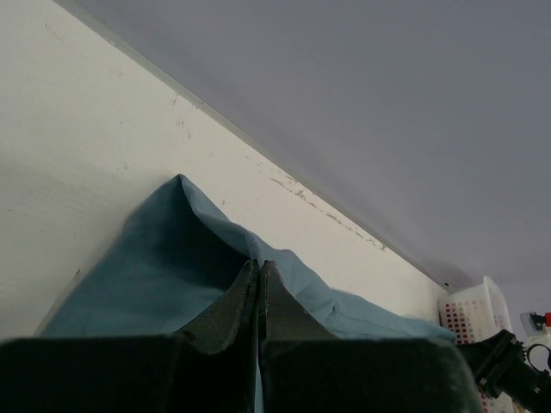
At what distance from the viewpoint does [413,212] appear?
0.511 meters

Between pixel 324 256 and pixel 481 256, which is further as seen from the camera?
pixel 481 256

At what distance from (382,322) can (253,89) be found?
1.125 feet

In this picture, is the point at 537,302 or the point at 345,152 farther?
the point at 537,302

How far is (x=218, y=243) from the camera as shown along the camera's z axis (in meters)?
0.252

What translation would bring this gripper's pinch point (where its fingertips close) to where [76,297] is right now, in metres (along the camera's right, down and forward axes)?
(-0.103, 0.023, 0.032)

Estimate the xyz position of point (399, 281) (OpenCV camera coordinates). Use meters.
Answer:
(0.202, 0.124, 0.574)

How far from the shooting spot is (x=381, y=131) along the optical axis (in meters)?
0.344

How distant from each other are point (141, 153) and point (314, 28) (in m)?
0.155

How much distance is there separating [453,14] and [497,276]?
75.6 centimetres

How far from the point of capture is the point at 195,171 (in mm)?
272

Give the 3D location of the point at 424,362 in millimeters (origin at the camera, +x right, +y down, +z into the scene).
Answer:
(14, 15, 32)

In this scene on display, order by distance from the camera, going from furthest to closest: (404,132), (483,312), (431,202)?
(483,312), (431,202), (404,132)

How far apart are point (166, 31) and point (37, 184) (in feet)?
0.491

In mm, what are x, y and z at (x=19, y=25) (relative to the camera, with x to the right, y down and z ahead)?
(-151, -106, 192)

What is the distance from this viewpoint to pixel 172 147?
258 mm

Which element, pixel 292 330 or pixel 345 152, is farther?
pixel 345 152

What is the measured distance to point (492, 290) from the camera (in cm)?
71.5

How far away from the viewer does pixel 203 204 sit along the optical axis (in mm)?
250

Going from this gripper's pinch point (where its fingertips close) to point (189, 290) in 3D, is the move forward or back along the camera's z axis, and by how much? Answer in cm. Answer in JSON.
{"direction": "forward", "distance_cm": 8.0}

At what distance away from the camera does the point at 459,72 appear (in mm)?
272

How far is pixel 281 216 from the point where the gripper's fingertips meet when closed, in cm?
20.3

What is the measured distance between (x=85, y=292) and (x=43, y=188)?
62 mm

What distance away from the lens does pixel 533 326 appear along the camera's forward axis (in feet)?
1.750

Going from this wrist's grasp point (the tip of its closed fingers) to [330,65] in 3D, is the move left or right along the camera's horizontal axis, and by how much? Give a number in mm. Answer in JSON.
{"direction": "right", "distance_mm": 48}

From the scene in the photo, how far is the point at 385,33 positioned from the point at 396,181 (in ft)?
0.721

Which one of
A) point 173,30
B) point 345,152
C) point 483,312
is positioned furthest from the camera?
point 483,312
